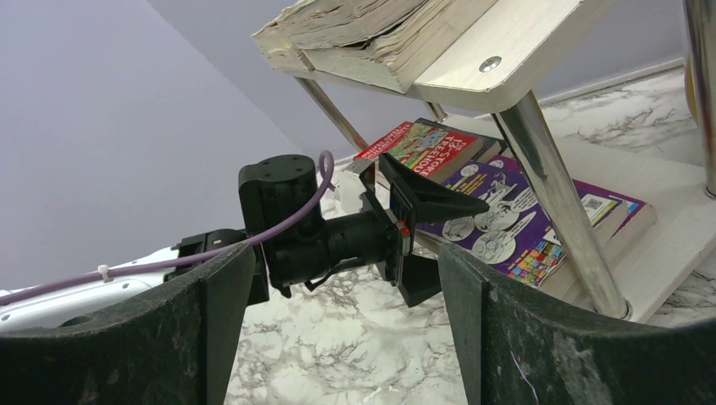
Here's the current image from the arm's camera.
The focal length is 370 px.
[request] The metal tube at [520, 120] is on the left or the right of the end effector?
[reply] right
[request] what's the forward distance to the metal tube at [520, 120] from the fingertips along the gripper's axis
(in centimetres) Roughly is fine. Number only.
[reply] 8
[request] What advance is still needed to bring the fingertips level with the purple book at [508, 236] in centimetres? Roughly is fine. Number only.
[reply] 12
